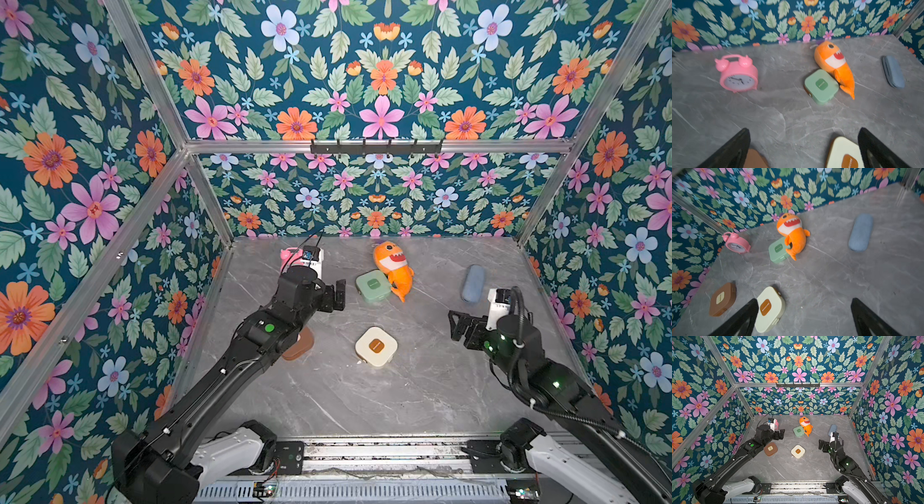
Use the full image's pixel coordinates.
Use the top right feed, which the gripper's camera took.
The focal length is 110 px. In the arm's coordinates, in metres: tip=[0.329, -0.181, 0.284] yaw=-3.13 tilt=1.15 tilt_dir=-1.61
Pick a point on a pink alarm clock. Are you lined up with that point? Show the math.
Pink alarm clock: at (738, 73)
Where the gripper would land if it went straight down: (795, 155)
Error right in the picture ≈ -0.176 m
Error up in the picture ≈ 0.171 m
Picture right, in the arm's axes = (cos(yaw), sin(yaw)) = (cos(-3.13), sin(-3.13)) = (-1.000, -0.012)
Picture up, in the arm's axes = (-sin(yaw), cos(yaw)) = (0.012, -1.000)
Move = error right · picture right + error up · picture up = -0.176 · (-1.000, -0.012) + 0.171 · (0.012, -1.000) = (0.178, -0.169) m
Goal = tip + move = (0.329, -0.181) + (0.178, -0.169) = (0.507, -0.350) m
Distance to move = √(0.178² + (-0.169)²) = 0.245 m
Lined up (within 0.02 m)? 0.245 ≥ 0.02, so no
